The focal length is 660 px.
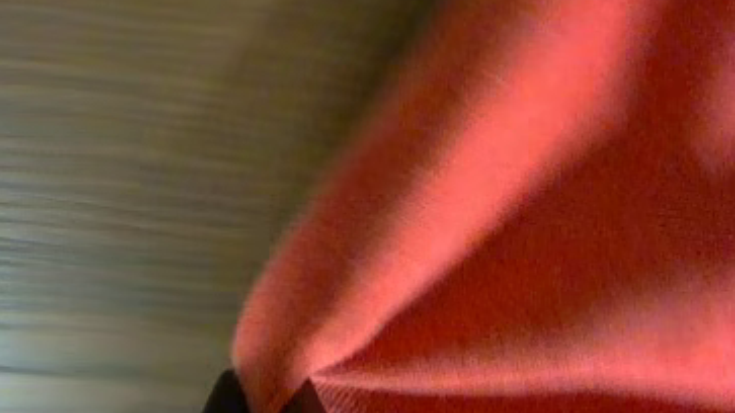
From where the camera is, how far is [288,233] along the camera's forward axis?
0.312 feet

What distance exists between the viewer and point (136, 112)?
0.09m

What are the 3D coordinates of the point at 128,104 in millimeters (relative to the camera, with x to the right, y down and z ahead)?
(-32, -14, 85)

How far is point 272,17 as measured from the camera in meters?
0.09

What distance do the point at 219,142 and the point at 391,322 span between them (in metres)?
0.04

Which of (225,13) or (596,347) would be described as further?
(596,347)

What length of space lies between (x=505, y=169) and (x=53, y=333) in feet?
0.23

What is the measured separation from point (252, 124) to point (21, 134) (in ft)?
0.10

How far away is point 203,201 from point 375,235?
0.083ft

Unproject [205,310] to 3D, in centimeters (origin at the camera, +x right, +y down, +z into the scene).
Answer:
(-2.4, 1.5, 9.6)

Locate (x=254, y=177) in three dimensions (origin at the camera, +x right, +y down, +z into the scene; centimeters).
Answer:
(-1.6, -0.4, 9.1)

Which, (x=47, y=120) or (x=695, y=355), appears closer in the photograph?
(x=47, y=120)

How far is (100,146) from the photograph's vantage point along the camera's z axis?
0.09 meters

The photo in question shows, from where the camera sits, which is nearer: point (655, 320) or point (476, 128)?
point (476, 128)

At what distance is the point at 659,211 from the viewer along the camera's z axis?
114 millimetres

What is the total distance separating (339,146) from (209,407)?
3.9 cm

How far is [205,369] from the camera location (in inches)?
3.90

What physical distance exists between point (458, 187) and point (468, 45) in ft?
0.07

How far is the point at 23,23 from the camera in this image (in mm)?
80

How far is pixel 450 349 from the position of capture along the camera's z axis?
0.352 feet

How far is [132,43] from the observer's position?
0.272 feet
